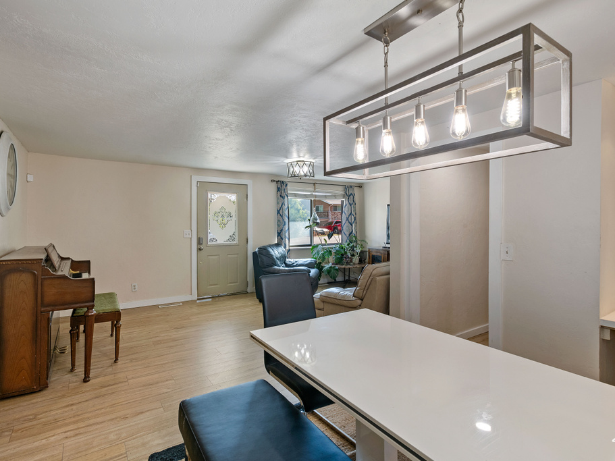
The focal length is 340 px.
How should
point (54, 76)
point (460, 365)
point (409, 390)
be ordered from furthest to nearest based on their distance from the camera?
1. point (54, 76)
2. point (460, 365)
3. point (409, 390)

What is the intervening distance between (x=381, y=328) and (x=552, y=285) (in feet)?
4.81

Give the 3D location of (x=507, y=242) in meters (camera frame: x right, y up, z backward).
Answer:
(1.57, -0.10, -2.71)

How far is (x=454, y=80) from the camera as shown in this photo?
105 centimetres

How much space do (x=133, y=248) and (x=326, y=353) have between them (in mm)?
4486

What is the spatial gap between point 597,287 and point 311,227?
17.5 feet

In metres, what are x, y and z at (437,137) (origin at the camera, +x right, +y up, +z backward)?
(1.23, 0.88, -3.22)

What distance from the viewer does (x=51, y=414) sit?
226 centimetres

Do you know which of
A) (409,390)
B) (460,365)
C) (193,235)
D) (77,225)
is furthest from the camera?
(193,235)

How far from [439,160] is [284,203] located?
3.48 metres

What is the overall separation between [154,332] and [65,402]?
153 cm

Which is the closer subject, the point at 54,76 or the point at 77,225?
the point at 54,76

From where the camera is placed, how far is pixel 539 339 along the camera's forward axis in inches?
99.3

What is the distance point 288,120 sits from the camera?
2951mm

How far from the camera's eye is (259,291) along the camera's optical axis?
5.42m

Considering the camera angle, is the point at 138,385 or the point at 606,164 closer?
the point at 606,164

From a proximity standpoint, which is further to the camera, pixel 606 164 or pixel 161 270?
pixel 161 270

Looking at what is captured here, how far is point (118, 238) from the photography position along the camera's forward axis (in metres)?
4.90

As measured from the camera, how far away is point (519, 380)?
3.98ft

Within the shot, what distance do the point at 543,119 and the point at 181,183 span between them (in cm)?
478

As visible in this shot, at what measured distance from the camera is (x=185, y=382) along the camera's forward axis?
272cm

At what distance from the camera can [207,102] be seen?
8.17 feet

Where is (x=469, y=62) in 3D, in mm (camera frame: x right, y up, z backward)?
(951, 991, -2015)
